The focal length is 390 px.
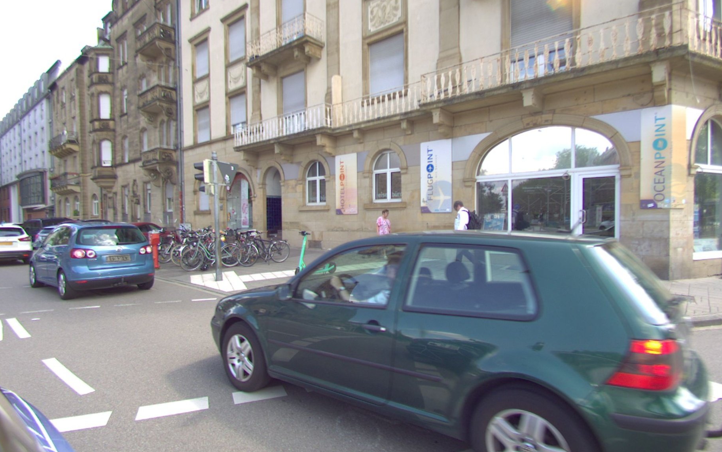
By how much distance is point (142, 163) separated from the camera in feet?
81.8

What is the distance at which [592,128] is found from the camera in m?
9.68

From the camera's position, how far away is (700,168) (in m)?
9.23

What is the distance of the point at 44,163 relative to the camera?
46897 millimetres

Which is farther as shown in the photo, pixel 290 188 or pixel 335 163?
pixel 290 188

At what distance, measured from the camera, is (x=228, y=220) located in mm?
20852

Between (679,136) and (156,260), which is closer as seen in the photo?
(156,260)

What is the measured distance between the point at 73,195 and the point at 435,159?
38.6 metres

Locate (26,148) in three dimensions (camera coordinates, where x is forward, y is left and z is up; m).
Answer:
(54.14, 46.85, 10.56)

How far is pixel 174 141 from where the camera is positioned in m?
24.2

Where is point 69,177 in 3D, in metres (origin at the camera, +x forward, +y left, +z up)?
(38.14, 28.68, 4.60)

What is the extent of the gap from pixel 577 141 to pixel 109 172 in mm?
32681

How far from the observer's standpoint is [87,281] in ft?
23.9

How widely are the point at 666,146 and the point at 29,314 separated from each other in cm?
1300

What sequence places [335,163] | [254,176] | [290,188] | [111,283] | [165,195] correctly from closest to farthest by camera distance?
[111,283]
[335,163]
[290,188]
[254,176]
[165,195]

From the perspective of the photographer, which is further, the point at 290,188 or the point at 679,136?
the point at 290,188

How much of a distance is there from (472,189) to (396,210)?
2.78 meters

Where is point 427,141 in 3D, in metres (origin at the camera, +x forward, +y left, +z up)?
(12.64, -2.13, 2.62)

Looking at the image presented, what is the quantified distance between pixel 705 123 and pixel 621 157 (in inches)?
74.6

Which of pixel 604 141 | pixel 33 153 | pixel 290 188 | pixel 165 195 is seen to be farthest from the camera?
pixel 33 153

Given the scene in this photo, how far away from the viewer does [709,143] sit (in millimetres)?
9794

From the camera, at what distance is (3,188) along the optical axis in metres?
63.9

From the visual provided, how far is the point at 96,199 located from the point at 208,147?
20.5 metres
